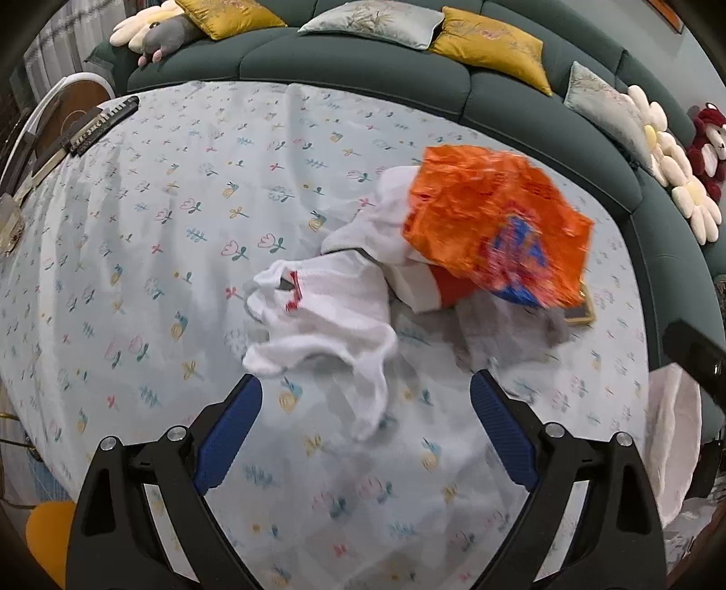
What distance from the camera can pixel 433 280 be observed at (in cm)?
17.2

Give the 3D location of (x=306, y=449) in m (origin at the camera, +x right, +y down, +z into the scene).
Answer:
(-0.035, 0.093, 0.148)

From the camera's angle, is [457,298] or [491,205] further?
[457,298]

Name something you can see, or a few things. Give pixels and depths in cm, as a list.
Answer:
- table (135, 253): 18.8 cm

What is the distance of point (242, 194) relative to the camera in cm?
22.6

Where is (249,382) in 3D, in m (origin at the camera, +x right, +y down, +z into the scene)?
(-0.046, 0.035, 0.102)

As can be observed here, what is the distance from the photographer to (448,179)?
0.14 metres

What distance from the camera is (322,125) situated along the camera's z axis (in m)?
0.29

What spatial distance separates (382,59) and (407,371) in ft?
2.62

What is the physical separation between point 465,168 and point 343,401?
0.16 metres

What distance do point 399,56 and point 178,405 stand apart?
88.6 cm

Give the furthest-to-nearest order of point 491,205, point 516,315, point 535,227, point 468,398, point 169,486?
point 516,315
point 468,398
point 535,227
point 491,205
point 169,486

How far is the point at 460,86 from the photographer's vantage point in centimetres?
57.4

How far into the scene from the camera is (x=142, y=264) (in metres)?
0.18

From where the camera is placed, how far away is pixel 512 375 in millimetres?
184

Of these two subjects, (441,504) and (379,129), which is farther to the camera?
(379,129)

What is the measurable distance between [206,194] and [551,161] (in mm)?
843

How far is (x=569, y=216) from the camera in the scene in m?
0.14
